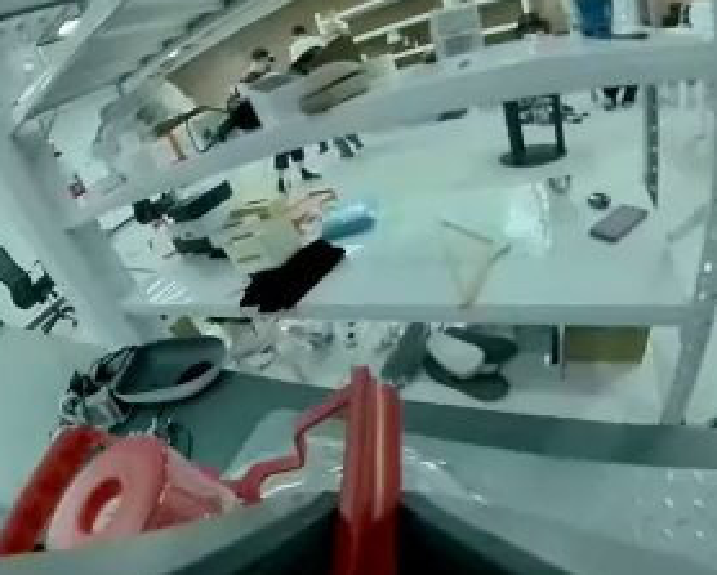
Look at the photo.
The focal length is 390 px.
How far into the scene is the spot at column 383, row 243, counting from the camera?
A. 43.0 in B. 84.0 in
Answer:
A
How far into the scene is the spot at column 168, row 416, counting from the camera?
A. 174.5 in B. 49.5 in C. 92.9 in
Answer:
B
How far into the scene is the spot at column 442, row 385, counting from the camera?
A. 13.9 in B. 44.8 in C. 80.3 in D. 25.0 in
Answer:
B
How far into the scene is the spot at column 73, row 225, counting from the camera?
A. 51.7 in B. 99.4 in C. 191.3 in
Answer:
A
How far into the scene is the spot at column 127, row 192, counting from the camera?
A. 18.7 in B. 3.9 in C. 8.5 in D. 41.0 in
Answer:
D
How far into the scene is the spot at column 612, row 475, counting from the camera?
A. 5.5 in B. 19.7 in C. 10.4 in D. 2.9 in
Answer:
B
